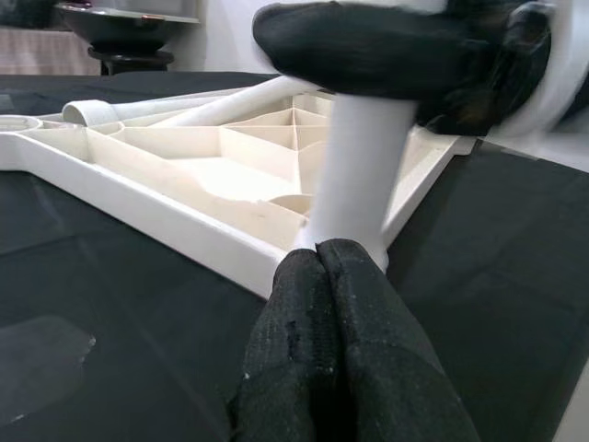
Question: Checking: how far is pixel (179,357) from my camera right now?
Answer: 17 cm

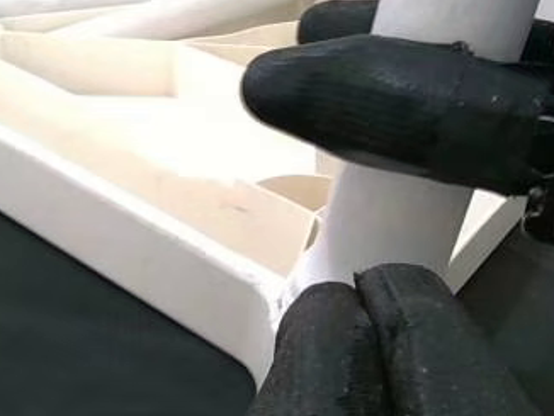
Question: Checking: how far is pixel (165,277) from my camera right now?
Answer: 23 cm

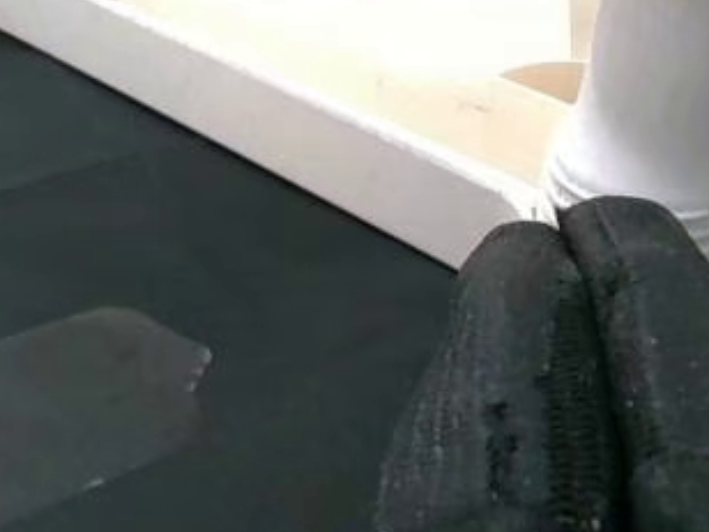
Question: Checking: how far is pixel (424,480) from my camera right now?
Answer: 6 cm

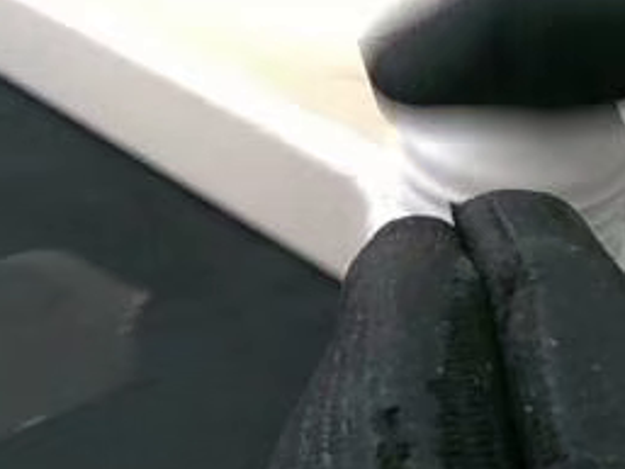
Question: Checking: how far is pixel (115,343) from my camera right now?
Answer: 21 cm

